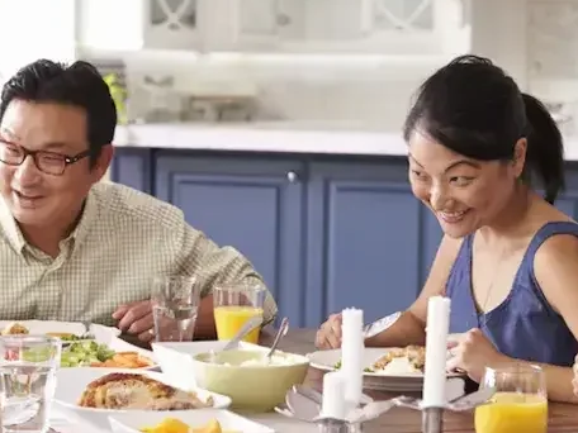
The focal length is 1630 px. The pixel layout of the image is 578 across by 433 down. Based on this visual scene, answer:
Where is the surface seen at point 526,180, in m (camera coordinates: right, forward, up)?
(0.38, 2.64, 0.06)

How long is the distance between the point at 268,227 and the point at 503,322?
10.1 feet

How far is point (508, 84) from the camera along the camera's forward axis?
2.51 m

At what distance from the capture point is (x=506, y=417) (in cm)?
185

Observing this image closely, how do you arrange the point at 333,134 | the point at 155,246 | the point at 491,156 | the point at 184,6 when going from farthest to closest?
the point at 184,6 → the point at 333,134 → the point at 155,246 → the point at 491,156

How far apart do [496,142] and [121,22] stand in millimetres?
3892

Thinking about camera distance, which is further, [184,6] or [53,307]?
[184,6]

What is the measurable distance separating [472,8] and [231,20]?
0.96 m

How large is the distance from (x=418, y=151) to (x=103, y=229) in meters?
0.70

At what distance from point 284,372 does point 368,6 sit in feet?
15.0

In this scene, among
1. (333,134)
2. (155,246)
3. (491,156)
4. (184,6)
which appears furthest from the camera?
(184,6)

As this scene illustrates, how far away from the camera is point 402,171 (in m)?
5.38

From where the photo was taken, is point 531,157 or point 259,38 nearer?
point 531,157

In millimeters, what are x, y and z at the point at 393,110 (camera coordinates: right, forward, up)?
(432, 6769, 437)

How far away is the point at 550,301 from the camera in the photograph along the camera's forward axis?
97.4 inches

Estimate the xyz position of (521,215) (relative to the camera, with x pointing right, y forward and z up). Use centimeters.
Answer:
(37, 262, 0)

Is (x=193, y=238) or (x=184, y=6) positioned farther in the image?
(x=184, y=6)

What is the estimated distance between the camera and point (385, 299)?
5.46 metres

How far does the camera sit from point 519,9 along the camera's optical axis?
6.62m

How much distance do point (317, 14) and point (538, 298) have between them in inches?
170

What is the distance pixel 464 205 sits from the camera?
8.15 ft

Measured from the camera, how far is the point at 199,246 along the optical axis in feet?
9.91

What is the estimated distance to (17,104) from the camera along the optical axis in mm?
2769
